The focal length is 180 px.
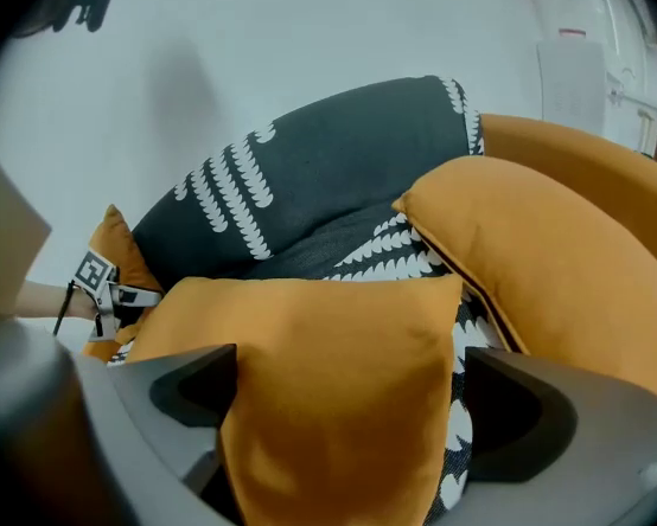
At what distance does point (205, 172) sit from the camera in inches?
14.32

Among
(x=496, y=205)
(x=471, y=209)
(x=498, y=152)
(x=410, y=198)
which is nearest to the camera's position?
(x=496, y=205)

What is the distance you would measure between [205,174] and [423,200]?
464 mm

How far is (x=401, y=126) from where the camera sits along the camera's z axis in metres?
0.32

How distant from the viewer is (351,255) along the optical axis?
0.978ft

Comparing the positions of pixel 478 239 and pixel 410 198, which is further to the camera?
pixel 410 198

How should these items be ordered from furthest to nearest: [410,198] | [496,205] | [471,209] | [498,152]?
[498,152], [410,198], [471,209], [496,205]

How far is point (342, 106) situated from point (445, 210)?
0.33 m

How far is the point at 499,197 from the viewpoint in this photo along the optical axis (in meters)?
0.11

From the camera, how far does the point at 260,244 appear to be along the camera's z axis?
16.62 inches

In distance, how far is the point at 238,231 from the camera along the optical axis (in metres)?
0.41

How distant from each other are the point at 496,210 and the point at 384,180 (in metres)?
0.29

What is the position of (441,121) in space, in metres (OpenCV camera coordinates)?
(0.253, -0.332, 0.300)

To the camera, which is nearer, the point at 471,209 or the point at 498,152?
the point at 471,209

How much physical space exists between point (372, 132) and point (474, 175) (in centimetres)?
26.8

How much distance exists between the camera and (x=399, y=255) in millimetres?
260

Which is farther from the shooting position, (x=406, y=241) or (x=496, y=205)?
(x=406, y=241)

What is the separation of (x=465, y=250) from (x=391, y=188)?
0.28 meters

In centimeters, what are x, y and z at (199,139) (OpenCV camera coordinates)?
(-33.5, -31.1, 35.6)

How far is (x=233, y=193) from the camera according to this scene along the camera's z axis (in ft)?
1.24

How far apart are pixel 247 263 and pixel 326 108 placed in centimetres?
40.6

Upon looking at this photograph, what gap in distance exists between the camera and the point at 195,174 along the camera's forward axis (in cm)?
37.0

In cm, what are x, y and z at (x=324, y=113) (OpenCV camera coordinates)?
(-1.6, -31.8, 31.6)
